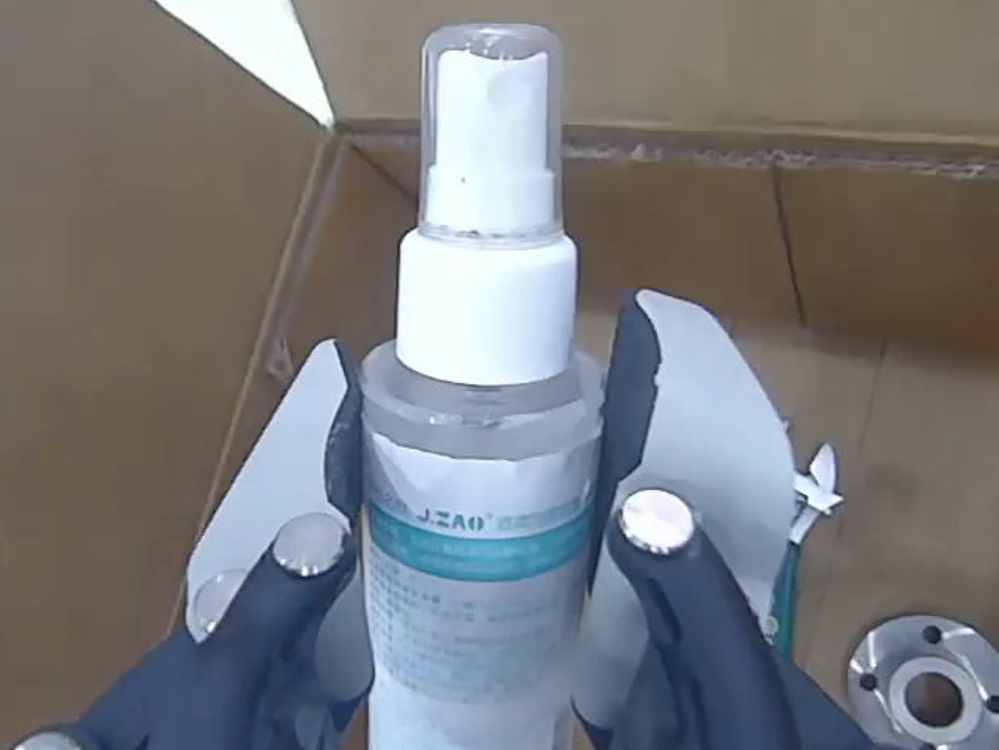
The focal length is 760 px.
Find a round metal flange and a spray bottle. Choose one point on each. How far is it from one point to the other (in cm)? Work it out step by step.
Round metal flange: at (930, 686), depth ≈ 26.8 cm
Spray bottle: at (481, 397), depth ≈ 10.6 cm
Gap in the image plane ≈ 19.8 cm
Depth gap = 26.8 − 10.6 = 16.2 cm
Distance = √(gap in the image plane² + depth gap²) = √(19.8² + 16.2²) = 25.6 cm
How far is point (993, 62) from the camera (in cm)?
15.9
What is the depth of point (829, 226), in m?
0.23
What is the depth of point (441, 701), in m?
0.12
